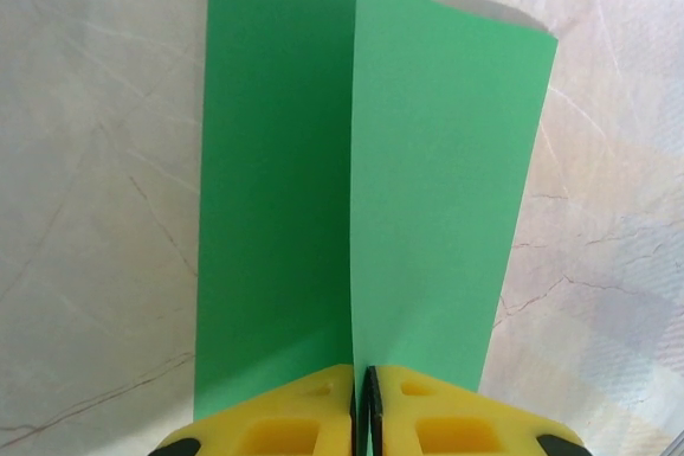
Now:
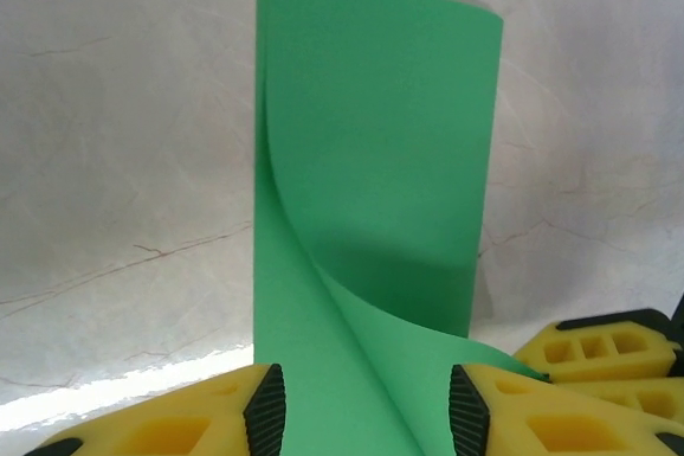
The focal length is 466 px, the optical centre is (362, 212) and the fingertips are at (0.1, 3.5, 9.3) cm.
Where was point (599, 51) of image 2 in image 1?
[657, 72]
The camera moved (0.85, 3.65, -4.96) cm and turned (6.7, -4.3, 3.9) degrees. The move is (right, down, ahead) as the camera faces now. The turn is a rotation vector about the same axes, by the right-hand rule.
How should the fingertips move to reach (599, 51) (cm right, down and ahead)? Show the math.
Match in image 1: (657, 72)
Lens distortion: small
With the camera's turn undone = (657, 72) rotated by (-6.7, 4.3, -3.9) degrees = (689, 103)
Shift in x = 689 - 599 = 90 px
Pixels from centre = 689 - 362 = 327 px
Depth = (focal length * move right - pixels from centre * move ahead) / shift = (466 * 0.85 - 327 * (-4.96)) / 90 = (396.1 - (-1621.92)) / 90 = 2018.02 / 90 = 22.4 cm
Right of the camera = (x - centre x) * depth / focal length = (599 - 362) * 22.4 / 466 = 11.4 cm
Down from the camera = (y - centre y) * depth / focal length = (51 - 212) * 22.4 / 466 = -7.7 cm
Offset = (right, down, depth) - fingertips = (11.4, -7.7, 22.4) - (0.1, 3.5, 9.3) = (11.3, -11.2, 13.1) cm
If I closed now, would that point be between the fingertips? no
